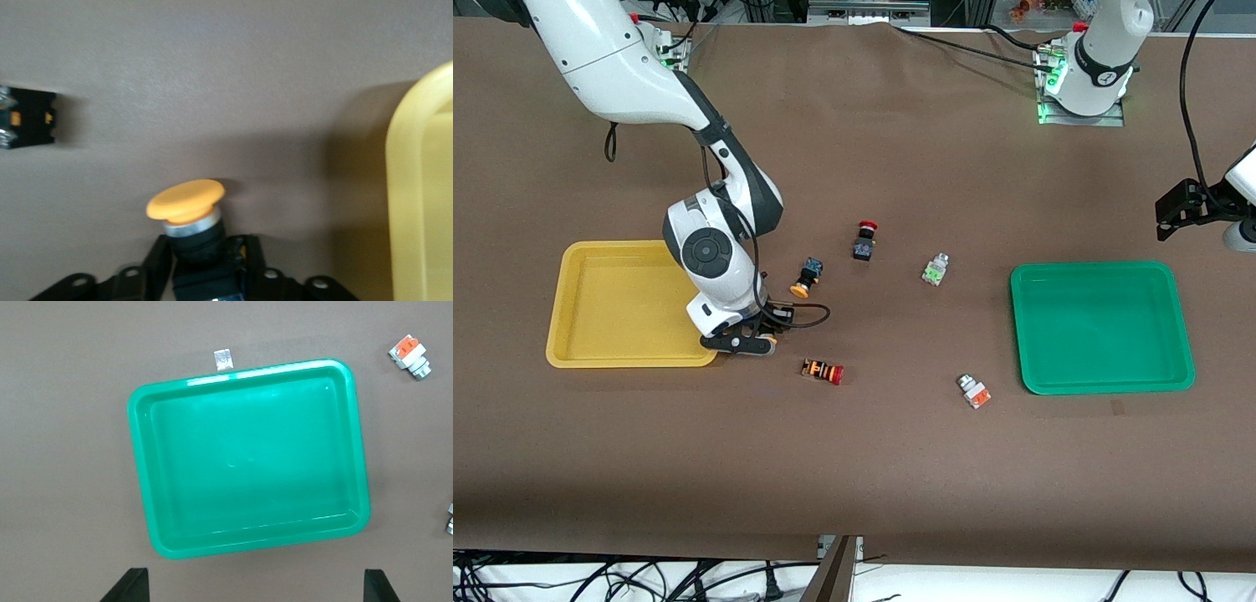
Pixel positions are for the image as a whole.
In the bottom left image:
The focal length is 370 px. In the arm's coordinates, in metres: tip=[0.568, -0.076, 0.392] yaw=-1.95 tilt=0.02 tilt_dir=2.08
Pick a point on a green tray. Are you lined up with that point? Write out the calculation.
Green tray: pixel (250, 375)
Going straight down, the gripper lands at: (277, 453)
Gap right in the image ≈ -0.035 m
Gap up in the image ≈ 0.118 m
Image right, in the arm's axes = (cos(yaw), sin(yaw)) = (cos(-1.95), sin(-1.95)) = (-0.370, -0.929)
Image up, in the arm's axes = (-sin(yaw), cos(yaw)) = (0.929, -0.370)
Move = gap right × image right + gap up × image up = -0.035 × (-0.370, -0.929) + 0.118 × (0.929, -0.370) = (0.123, -0.011) m
New position = tip + move = (0.568, -0.076) + (0.123, -0.011) = (0.691, -0.087) m
Length of the move = √(0.123² + (-0.011)²) = 0.123 m
Lined up (within 0.02 m)? 0.123 ≥ 0.02, so no
